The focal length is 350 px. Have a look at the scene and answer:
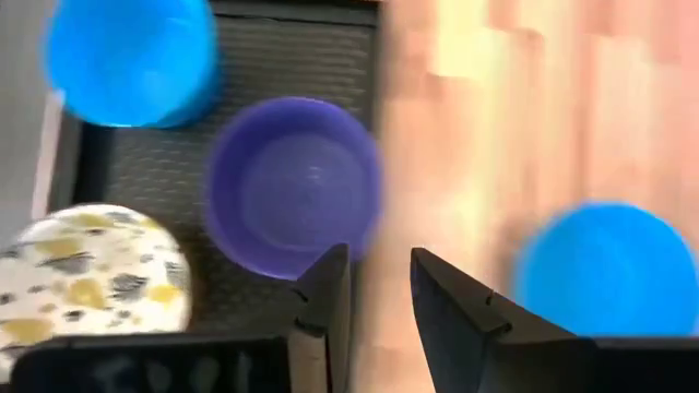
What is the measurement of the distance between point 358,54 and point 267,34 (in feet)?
0.257

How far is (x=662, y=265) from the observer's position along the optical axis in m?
0.247

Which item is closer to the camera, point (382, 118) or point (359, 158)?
point (359, 158)

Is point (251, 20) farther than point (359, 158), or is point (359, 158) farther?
point (251, 20)

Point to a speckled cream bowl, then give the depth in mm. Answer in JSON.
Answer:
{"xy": [94, 272], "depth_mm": 253}

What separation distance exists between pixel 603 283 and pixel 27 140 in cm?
48.1

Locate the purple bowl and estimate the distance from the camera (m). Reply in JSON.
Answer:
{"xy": [292, 187], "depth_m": 0.275}

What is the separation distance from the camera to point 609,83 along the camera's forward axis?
283 millimetres

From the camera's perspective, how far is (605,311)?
0.267 meters

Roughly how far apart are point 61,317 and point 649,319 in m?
0.410

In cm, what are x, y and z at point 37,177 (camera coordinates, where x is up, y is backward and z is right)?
(1.8, -27.8, -25.0)

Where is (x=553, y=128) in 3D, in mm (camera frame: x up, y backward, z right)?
(58, -283, 161)

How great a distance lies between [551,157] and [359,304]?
192 mm

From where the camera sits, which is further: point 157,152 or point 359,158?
point 157,152

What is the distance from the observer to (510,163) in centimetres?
28.2

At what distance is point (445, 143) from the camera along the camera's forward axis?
284 millimetres

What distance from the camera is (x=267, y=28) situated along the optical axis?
29.3 centimetres

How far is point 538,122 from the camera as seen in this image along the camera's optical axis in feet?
0.929

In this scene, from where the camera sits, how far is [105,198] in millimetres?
285
